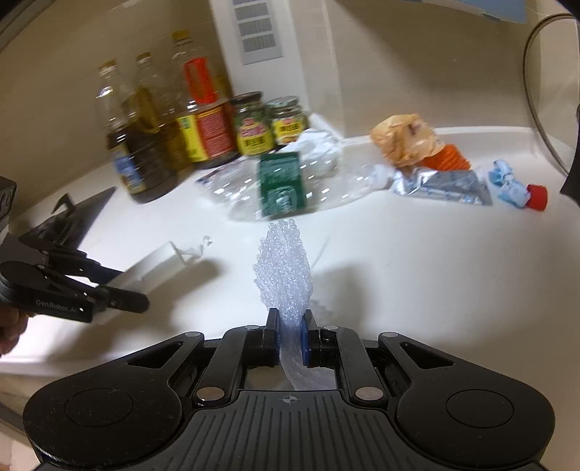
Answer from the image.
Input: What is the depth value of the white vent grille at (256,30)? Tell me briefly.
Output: Approximately 394 millimetres.
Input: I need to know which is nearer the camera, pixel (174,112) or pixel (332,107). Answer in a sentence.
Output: That's pixel (332,107).
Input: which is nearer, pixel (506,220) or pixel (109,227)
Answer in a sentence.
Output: It's pixel (506,220).
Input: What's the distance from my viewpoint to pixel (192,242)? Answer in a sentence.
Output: Pixel (192,242) sits about 334 millimetres away.
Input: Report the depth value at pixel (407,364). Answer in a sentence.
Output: It's about 66 millimetres away.
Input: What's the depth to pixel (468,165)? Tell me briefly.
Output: Roughly 319 millimetres from the viewpoint.
